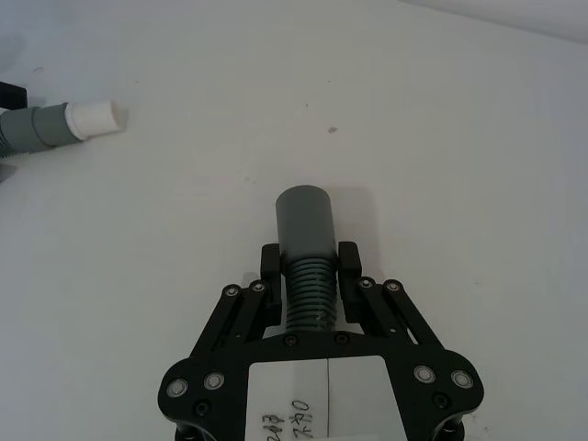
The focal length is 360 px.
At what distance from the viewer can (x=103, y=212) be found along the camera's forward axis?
202mm

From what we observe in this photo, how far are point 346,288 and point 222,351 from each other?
63 millimetres

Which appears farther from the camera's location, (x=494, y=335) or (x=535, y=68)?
(x=535, y=68)

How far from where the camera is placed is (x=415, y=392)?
100 mm

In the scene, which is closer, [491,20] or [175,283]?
[175,283]

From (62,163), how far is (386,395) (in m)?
0.23

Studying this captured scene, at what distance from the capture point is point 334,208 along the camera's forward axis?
188 mm

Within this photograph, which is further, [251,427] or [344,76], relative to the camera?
[344,76]

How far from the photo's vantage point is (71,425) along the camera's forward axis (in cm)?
15.0

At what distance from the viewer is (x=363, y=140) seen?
209 millimetres

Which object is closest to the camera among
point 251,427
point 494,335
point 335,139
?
point 251,427

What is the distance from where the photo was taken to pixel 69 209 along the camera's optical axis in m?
0.20

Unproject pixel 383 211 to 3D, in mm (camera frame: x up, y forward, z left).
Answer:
(4, 185, -45)

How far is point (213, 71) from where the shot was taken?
0.825ft

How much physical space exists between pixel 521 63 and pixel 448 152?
90mm

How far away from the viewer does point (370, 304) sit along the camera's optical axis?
14.3 cm

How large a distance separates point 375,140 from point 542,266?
10.5cm

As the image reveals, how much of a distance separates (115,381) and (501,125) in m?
0.24

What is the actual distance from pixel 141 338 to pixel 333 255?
9.6 centimetres

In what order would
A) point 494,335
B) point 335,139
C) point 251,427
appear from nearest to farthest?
point 251,427 → point 494,335 → point 335,139

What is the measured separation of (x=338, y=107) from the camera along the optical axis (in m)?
0.22

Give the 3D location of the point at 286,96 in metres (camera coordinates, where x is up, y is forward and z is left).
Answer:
(0.080, 0.232, 0.006)

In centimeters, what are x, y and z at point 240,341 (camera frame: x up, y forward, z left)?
(-4.3, 12.8, 2.0)
